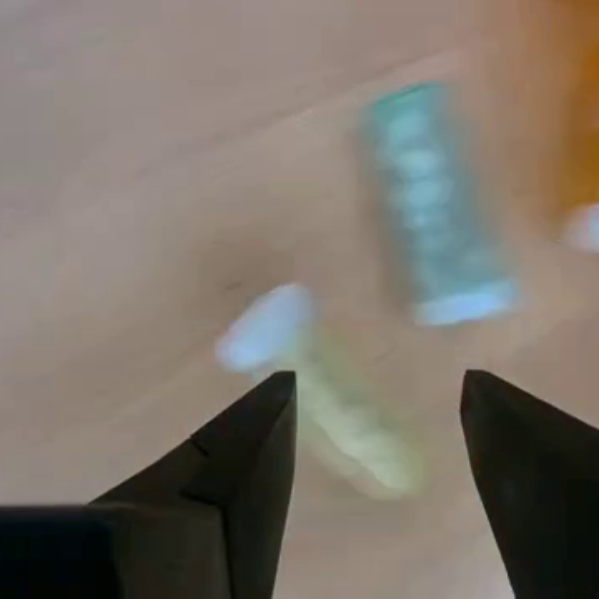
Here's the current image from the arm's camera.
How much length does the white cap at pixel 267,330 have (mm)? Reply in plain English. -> The length of the white cap at pixel 267,330 is about 32 mm.
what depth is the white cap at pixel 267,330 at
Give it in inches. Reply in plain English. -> The white cap at pixel 267,330 appears at a camera distance of 6.2 in.
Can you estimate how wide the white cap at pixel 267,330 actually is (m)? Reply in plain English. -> In reality, the white cap at pixel 267,330 is 0.016 m wide.
